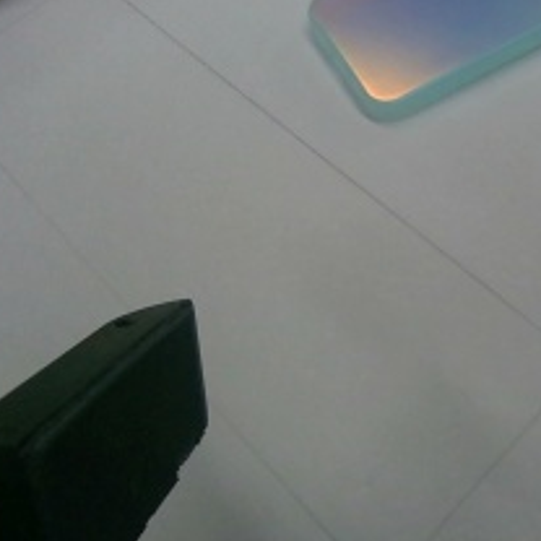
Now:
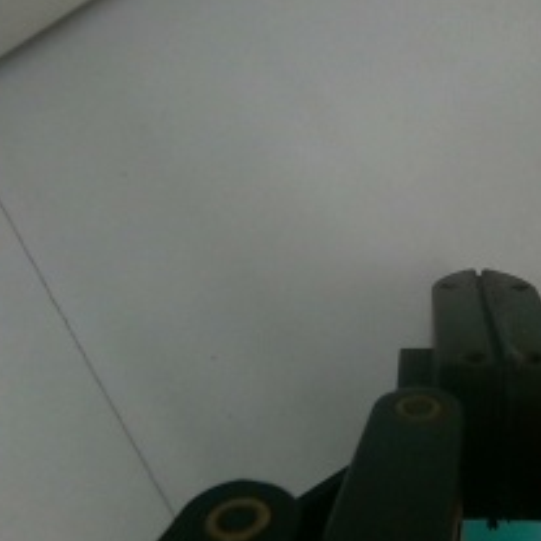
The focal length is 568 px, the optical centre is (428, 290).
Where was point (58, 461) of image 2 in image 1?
[153, 62]
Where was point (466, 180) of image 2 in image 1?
out of view
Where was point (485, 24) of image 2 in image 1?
out of view
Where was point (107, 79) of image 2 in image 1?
out of view
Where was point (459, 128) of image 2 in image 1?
out of view
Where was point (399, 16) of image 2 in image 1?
out of view
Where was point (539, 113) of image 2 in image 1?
out of view
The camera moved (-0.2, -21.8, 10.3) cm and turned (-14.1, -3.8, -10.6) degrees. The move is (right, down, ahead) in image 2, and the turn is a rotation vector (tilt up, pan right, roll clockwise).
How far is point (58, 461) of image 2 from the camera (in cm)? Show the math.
Same point in image 1: (153, 62)
Lens distortion: small
Without the rotation = (153, 62) rotated by (14.1, 3.8, 10.6) degrees = (225, -164)
Parallax in y = -164 - 461 = -625 px
Pixels from centre = -164 - 290 = -454 px
Depth = (focal length · move down - pixels from centre · move ahead) / parallax = (568 · (-21.8) - (-454) · 10.3) / (-625) = (-12382.4 - (-4676.2)) / (-625) = -7706.2 / (-625) = 12.3 cm
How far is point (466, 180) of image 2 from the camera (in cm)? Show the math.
Same point in image 1: out of view, so can't triangulate
Depth ≈ 12.4 cm
